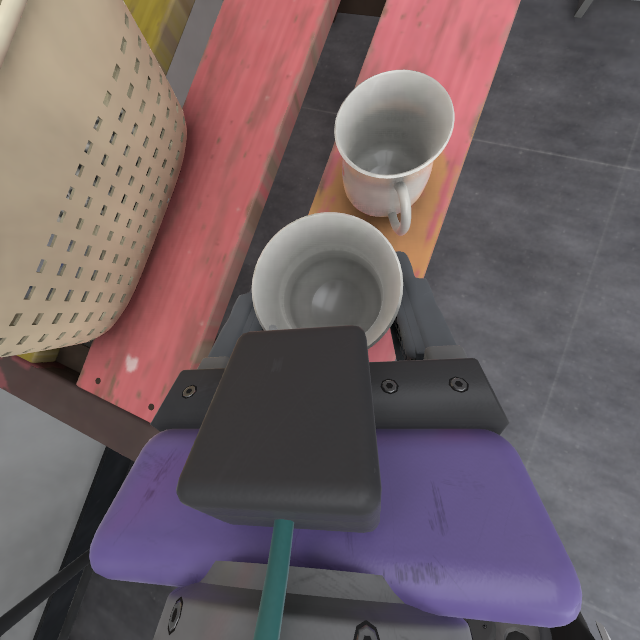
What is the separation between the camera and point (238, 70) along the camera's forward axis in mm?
244

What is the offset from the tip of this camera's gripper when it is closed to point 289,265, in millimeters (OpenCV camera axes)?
(-25, -4, -20)

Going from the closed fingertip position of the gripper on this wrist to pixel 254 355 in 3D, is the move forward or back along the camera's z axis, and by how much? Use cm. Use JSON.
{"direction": "back", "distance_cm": 10.2}

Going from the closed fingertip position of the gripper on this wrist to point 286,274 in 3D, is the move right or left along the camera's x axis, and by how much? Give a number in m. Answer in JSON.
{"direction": "left", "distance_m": 0.027}

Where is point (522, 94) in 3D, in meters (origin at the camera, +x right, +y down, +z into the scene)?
(0.540, -0.601, 0.651)

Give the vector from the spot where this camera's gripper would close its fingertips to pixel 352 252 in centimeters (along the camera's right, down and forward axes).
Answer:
(1.1, -1.3, -1.2)

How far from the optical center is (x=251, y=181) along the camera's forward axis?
9.10 inches

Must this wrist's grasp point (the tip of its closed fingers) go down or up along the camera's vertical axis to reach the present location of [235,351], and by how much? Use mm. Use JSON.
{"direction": "down", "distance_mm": 34}

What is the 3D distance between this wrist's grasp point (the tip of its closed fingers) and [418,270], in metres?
0.086

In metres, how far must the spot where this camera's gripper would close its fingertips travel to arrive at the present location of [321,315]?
0.029

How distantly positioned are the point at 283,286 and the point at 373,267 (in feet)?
0.175

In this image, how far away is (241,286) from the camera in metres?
0.735

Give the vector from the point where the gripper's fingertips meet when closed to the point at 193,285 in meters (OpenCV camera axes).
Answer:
(-0.128, -0.006, 0.076)

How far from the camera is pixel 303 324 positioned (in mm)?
166

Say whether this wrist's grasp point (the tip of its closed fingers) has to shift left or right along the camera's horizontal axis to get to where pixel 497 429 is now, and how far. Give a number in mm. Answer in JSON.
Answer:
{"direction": "right", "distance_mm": 34}

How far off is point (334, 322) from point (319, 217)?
0.247 feet

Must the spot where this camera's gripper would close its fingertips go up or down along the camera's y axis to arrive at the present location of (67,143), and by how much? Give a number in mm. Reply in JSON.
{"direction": "up", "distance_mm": 79}

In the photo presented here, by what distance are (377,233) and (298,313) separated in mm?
79

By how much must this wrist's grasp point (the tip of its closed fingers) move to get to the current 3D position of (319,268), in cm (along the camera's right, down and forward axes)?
(-0.8, -0.8, 1.1)

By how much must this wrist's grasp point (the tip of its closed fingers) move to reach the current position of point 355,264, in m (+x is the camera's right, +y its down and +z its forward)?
(0.015, -0.010, 0.005)
